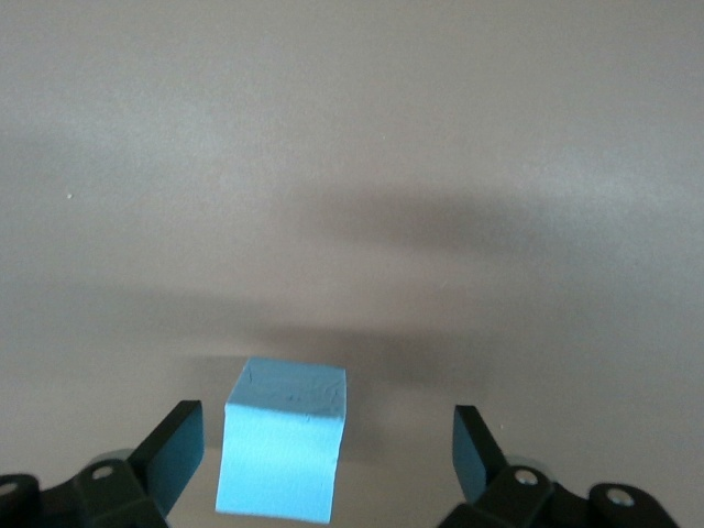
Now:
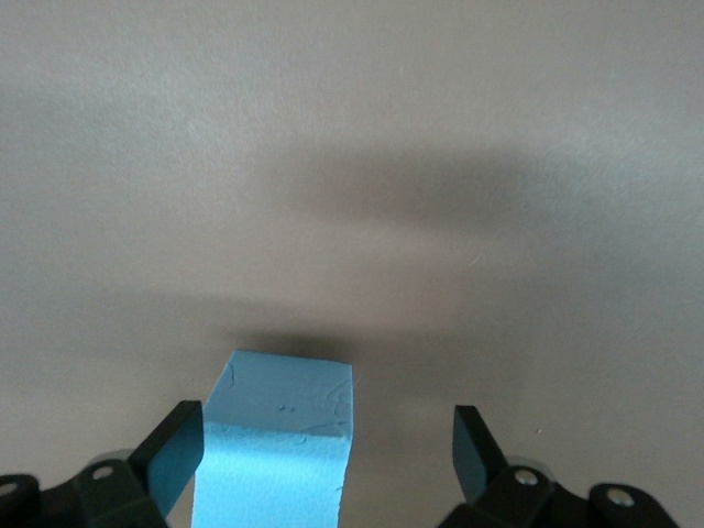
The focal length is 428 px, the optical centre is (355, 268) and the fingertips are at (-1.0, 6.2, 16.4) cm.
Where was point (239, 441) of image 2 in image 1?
[257, 420]
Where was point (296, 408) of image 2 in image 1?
[301, 398]
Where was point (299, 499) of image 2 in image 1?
[303, 469]
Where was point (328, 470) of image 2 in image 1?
[326, 444]
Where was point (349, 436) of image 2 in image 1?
[342, 419]
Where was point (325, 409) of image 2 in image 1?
[324, 399]
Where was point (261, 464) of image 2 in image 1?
[274, 439]
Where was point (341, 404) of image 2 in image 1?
[337, 396]
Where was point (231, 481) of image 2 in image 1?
[251, 453]
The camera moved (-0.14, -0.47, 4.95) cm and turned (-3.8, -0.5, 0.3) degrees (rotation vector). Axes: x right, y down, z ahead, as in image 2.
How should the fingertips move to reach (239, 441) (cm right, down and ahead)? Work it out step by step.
In image 1: (257, 420)
Lens distortion: small
With the camera's turn undone = (257, 420) rotated by (3.8, 0.5, -0.3) degrees = (264, 389)
Parallax in y = 389 - 441 = -52 px
Pixels from centre = 389 - 268 = 121 px
Depth = (focal length * move down - pixels from centre * move ahead) / parallax = (428 * (-0.47) - 121 * 4.95) / (-52) = (-201.16 - 598.95) / (-52) = -800.11 / (-52) = 15.4 cm
Right of the camera = (x - centre x) * depth / focal length = (239 - 355) * 15.4 / 428 = -4.2 cm
Down from the camera = (y - centre y) * depth / focal length = (441 - 268) * 15.4 / 428 = 6.2 cm
Offset = (right, down, depth) - fingertips = (-4.2, 6.2, 15.4) - (-1.0, 6.2, 16.4) = (-3.2, 0.0, -1.0) cm
Is that point where the fingertips would close? maybe
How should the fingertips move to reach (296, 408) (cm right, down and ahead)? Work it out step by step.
In image 1: (301, 398)
Lens distortion: small
With the camera's turn undone = (301, 398) rotated by (3.8, 0.5, -0.3) degrees = (306, 368)
Parallax in y = 368 - 408 = -40 px
Pixels from centre = 368 - 268 = 100 px
Depth = (focal length * move down - pixels from centre * move ahead) / parallax = (428 * (-0.47) - 100 * 4.95) / (-40) = (-201.16 - 495) / (-40) = -696.16 / (-40) = 17.4 cm
Right of the camera = (x - centre x) * depth / focal length = (296 - 355) * 17.4 / 428 = -2.4 cm
Down from the camera = (y - centre y) * depth / focal length = (408 - 268) * 17.4 / 428 = 5.7 cm
Offset = (right, down, depth) - fingertips = (-2.4, 5.7, 17.4) - (-1.0, 6.2, 16.4) = (-1.4, -0.5, 1.0) cm
Is that point where the fingertips would close? maybe
